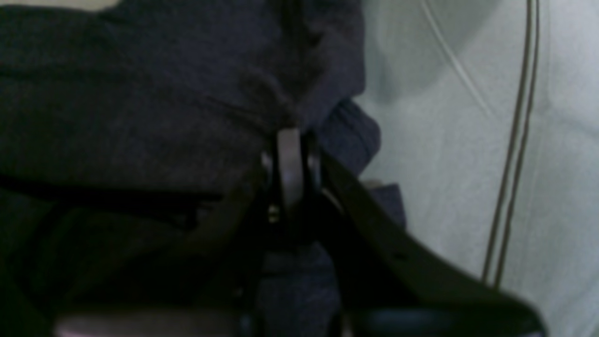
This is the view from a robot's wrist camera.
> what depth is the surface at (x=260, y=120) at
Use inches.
5.9
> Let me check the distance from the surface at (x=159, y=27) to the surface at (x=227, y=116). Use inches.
2.7
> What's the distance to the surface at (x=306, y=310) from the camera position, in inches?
5.6
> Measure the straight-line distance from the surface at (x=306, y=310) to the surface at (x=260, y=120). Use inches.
4.3
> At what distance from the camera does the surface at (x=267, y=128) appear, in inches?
5.9
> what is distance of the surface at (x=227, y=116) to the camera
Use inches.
6.0
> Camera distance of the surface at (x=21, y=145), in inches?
5.8
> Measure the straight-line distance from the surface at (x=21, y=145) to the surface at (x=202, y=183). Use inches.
4.3
